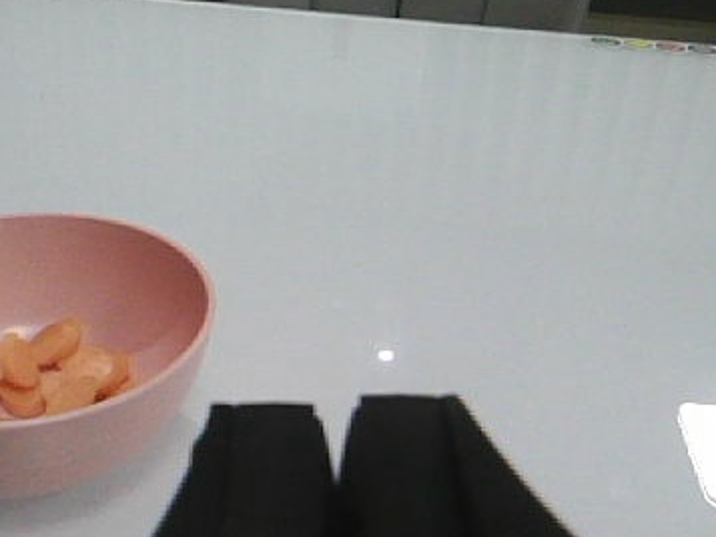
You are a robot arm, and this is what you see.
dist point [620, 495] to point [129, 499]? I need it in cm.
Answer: 18.1
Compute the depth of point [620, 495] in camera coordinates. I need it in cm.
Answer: 37.9
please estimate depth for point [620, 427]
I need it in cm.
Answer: 41.3
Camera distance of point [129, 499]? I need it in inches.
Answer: 13.9
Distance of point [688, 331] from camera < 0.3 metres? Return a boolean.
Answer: False
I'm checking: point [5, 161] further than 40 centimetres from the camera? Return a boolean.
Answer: True
